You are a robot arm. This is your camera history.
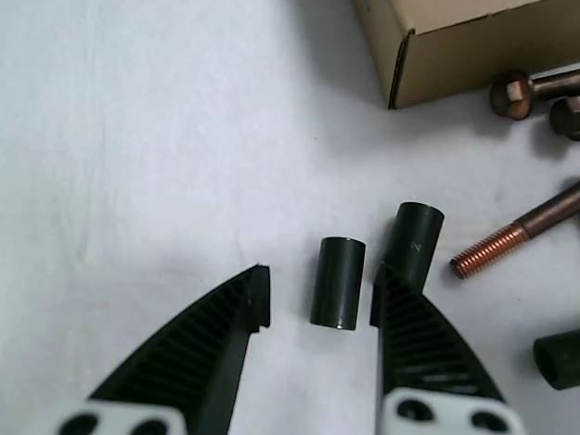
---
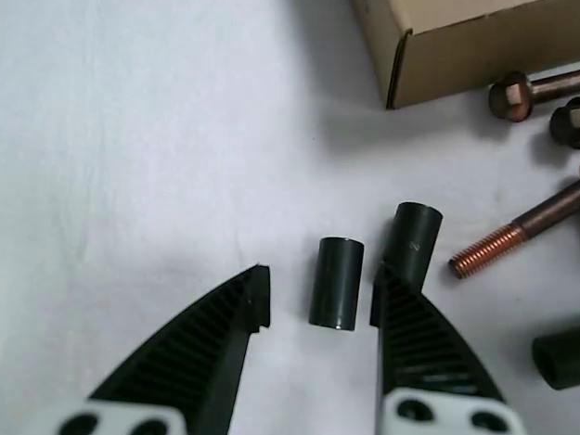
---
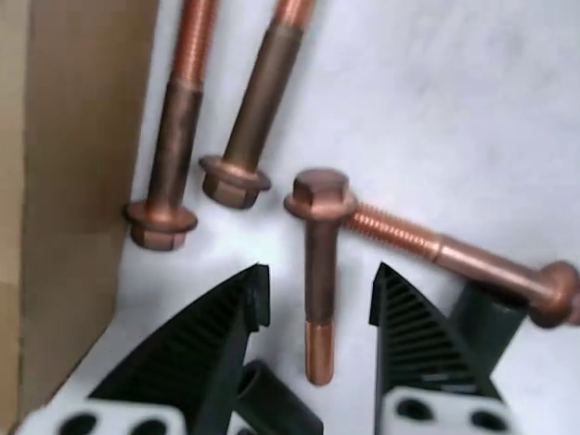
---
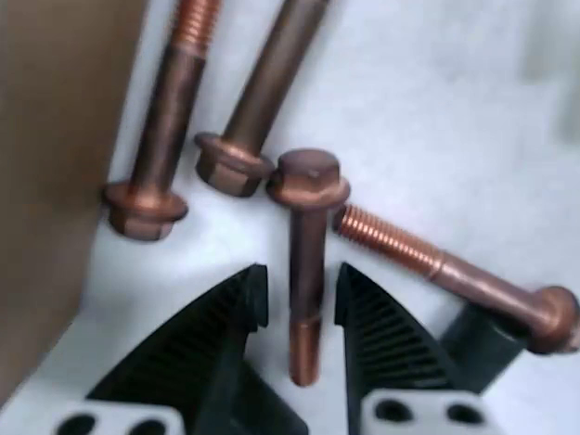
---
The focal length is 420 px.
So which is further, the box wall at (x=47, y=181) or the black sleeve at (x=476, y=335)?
The black sleeve

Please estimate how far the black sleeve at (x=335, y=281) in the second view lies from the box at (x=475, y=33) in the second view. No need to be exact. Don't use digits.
Ten centimetres

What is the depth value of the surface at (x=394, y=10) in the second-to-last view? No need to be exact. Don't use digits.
Eleven centimetres

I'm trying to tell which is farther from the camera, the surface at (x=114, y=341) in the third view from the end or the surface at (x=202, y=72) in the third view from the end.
The surface at (x=202, y=72) in the third view from the end

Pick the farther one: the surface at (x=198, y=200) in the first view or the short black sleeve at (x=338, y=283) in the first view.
The surface at (x=198, y=200) in the first view

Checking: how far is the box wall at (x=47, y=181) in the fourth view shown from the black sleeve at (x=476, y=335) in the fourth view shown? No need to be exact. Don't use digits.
Eleven centimetres

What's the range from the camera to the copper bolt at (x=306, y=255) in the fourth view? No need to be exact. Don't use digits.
Eleven centimetres

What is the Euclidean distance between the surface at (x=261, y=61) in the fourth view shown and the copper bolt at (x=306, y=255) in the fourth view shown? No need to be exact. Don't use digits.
Five centimetres

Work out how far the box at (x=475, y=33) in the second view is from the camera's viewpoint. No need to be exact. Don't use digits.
Fifteen centimetres

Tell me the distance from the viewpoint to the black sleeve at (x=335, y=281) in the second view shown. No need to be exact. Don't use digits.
Sixteen centimetres

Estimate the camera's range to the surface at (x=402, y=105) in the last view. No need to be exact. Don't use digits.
Ten centimetres

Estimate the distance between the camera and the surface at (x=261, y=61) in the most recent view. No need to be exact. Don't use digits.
Nine centimetres

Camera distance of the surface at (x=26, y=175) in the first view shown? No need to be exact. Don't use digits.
Twenty centimetres

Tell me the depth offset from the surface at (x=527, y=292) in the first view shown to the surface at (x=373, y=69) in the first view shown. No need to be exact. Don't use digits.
Three centimetres

